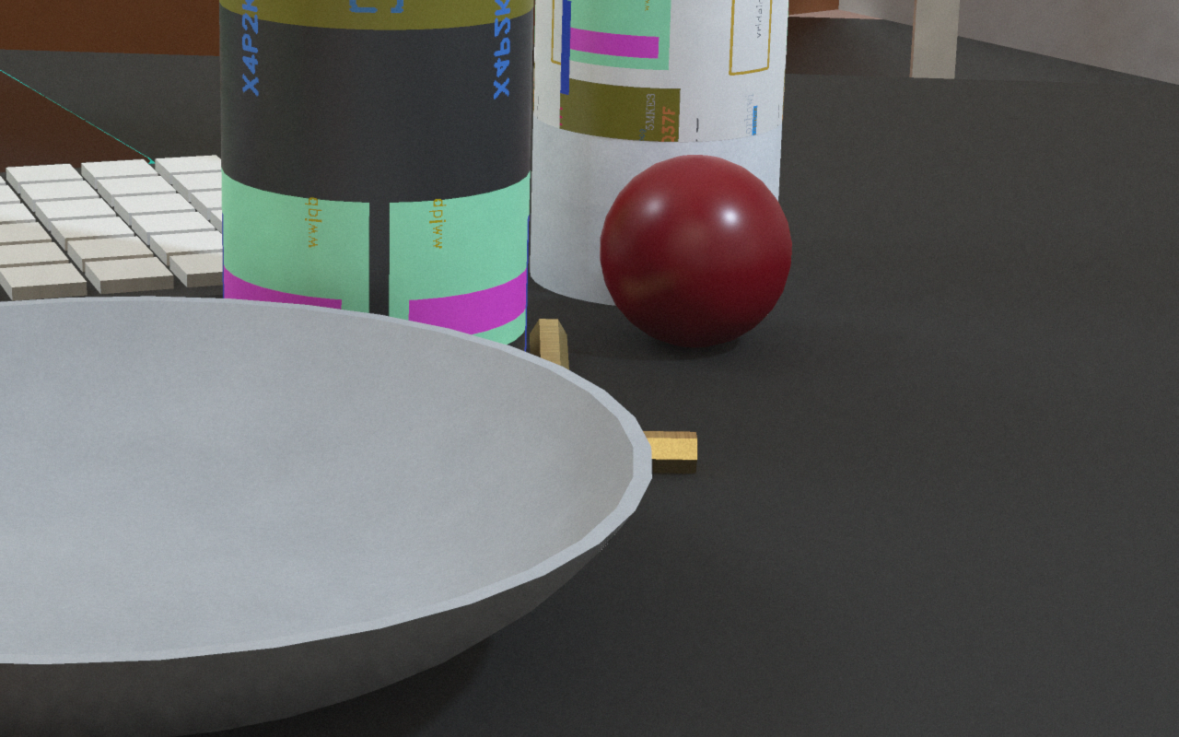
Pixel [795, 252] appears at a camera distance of 69.7 cm.
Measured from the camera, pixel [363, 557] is 47.4 cm away.
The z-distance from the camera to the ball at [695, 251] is 59.0 cm.
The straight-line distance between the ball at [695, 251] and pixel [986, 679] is 17.1 cm.
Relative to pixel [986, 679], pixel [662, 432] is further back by 9.2 cm.
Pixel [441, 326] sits 53.5 cm from the camera.
